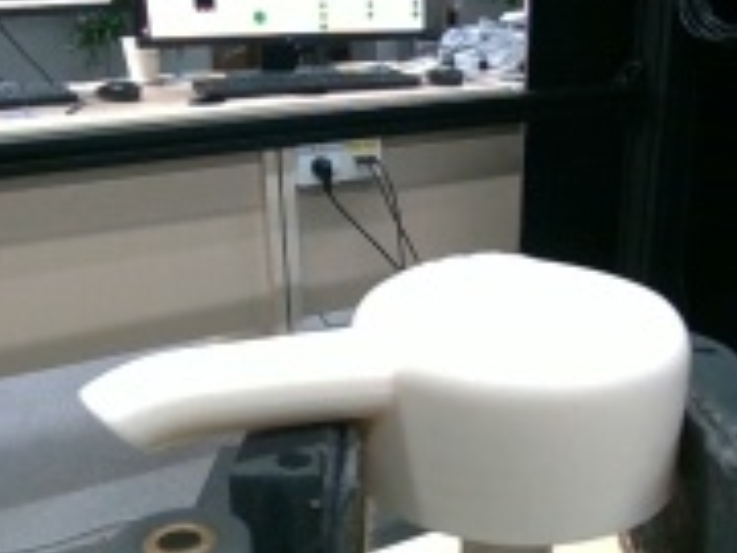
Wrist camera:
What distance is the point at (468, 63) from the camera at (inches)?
75.4 inches
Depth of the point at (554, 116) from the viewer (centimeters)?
130.0 centimeters
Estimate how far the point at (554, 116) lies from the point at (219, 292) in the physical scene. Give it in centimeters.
73.0 centimeters
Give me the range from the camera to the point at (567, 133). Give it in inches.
54.0 inches
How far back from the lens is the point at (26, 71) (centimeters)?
201.8 centimeters
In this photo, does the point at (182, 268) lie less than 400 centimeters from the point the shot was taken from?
yes
